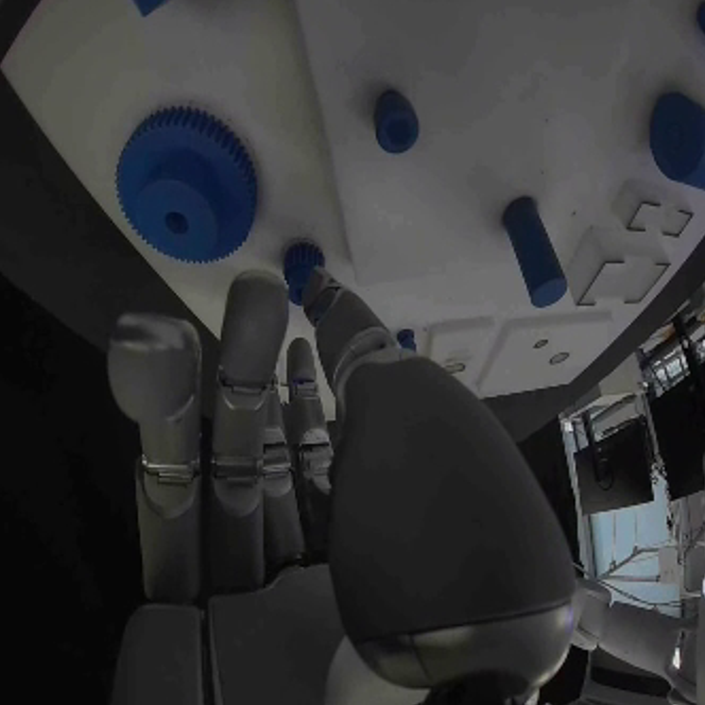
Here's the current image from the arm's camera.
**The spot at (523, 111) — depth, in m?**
About 0.079 m from the camera.

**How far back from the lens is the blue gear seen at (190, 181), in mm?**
I'd say 88 mm.

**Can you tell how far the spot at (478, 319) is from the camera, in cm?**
I'd estimate 20.5 cm.

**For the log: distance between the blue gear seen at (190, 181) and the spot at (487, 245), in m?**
approx 0.133 m

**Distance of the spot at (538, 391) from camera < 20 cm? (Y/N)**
N

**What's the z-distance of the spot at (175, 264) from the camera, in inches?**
Looks like 5.5 in.

